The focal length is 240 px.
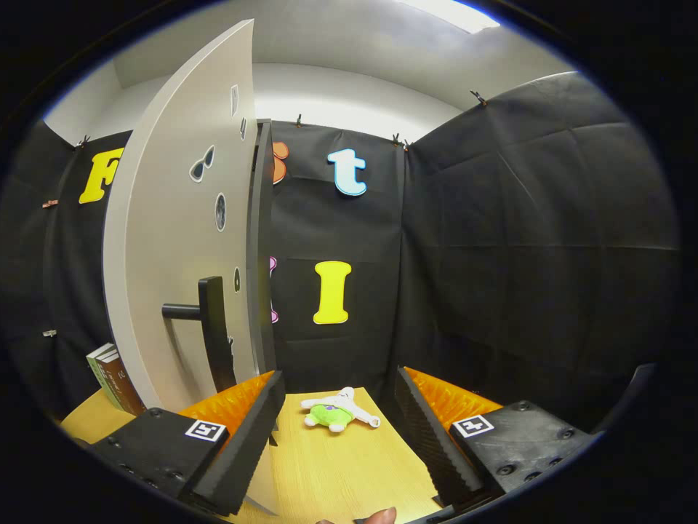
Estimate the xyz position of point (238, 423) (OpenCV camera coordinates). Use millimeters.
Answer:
(-49, 84, 72)

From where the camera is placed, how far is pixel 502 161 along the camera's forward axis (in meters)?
0.556

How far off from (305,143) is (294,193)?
0.972 ft

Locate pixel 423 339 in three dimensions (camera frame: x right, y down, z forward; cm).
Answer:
(33.2, 38.2, 93.2)

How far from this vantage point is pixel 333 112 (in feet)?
3.249

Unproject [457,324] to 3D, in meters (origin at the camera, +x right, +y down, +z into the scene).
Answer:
(0.398, 0.255, 0.750)

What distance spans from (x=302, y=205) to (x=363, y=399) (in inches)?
35.90

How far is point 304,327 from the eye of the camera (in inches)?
37.17

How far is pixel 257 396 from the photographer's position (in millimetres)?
101

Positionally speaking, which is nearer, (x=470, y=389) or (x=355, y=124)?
(x=470, y=389)

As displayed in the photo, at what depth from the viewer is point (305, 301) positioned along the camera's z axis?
3.110 feet

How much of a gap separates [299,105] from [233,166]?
101.2 centimetres

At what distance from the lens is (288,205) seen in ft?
2.960

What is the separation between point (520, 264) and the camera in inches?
20.65

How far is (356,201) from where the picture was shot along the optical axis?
1045 millimetres

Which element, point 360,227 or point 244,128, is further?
point 360,227

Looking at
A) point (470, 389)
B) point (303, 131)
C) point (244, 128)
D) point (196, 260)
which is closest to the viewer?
point (196, 260)

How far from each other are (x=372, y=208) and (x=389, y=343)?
79.0 centimetres

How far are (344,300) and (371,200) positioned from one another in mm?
553

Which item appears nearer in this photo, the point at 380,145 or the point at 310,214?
the point at 310,214

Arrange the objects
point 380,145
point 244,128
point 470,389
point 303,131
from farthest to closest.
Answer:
point 380,145 → point 303,131 → point 470,389 → point 244,128

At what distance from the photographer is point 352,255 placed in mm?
1045

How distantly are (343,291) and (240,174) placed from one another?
80.1cm
